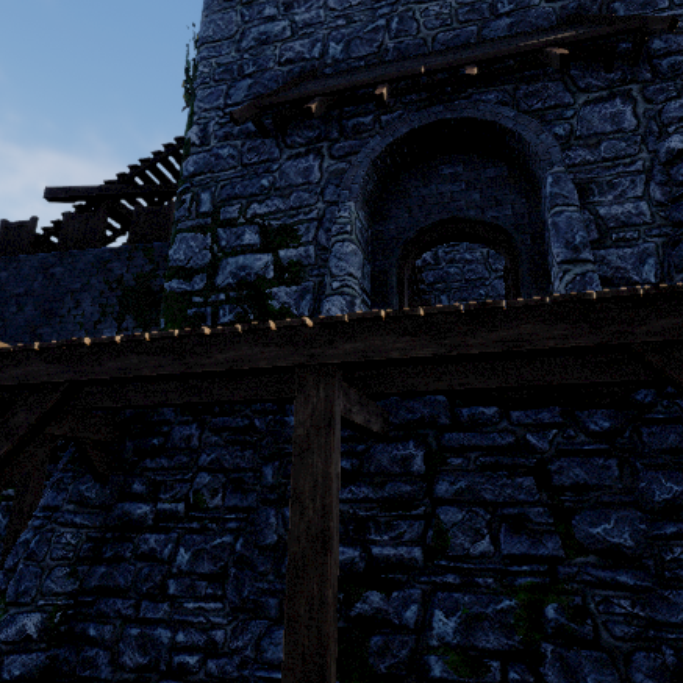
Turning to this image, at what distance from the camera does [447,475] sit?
584 cm

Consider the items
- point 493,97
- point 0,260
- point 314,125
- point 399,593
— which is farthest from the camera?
point 0,260

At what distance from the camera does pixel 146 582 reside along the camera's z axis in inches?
251

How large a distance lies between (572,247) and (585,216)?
63 cm

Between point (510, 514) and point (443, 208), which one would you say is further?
point (443, 208)

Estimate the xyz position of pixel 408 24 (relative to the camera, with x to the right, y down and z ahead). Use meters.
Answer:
(1.19, -5.53, 8.59)

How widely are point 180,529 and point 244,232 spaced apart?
463 cm

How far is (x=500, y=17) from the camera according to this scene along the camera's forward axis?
26.3 feet

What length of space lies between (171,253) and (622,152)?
7.29 m

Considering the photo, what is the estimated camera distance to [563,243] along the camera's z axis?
21.1ft

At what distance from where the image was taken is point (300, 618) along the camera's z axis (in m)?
3.64

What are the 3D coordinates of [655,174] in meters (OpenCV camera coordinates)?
(4.25, -2.25, 6.51)

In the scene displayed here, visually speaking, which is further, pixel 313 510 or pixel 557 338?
pixel 313 510

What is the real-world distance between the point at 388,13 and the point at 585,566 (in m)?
9.14

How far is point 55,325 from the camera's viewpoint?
11.6 meters

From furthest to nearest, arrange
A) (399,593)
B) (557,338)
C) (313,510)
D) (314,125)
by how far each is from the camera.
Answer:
1. (314,125)
2. (399,593)
3. (313,510)
4. (557,338)

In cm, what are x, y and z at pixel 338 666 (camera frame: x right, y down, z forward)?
(-2, 343, 534)

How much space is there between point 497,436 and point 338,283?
3.11 meters

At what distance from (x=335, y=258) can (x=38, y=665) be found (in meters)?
6.23

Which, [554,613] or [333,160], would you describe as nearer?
[554,613]

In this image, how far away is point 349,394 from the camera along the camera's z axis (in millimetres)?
4832

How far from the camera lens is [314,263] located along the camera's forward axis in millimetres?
7800

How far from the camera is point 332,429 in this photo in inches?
157
